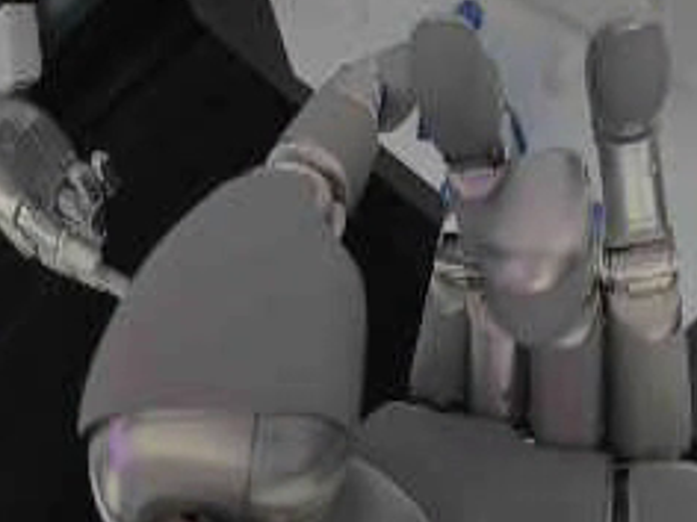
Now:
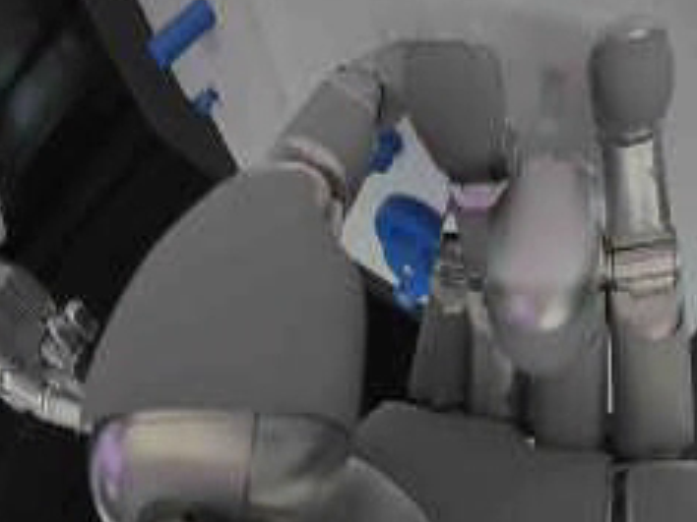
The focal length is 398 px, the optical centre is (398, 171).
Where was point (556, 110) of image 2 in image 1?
out of view
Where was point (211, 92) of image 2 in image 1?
out of view
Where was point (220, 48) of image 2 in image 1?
out of view
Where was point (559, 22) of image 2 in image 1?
out of view
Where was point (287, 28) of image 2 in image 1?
out of view
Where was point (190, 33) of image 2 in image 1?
out of view
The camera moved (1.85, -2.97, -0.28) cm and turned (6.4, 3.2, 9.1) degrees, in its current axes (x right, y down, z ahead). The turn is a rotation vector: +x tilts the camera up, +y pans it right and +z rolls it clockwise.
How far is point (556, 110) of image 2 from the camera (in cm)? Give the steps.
Same point in image 1: out of view, so can't triangulate
Estimated depth ≈ 11.2 cm
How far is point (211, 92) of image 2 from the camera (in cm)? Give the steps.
Same point in image 1: out of view, so can't triangulate
Estimated depth ≈ 25.2 cm
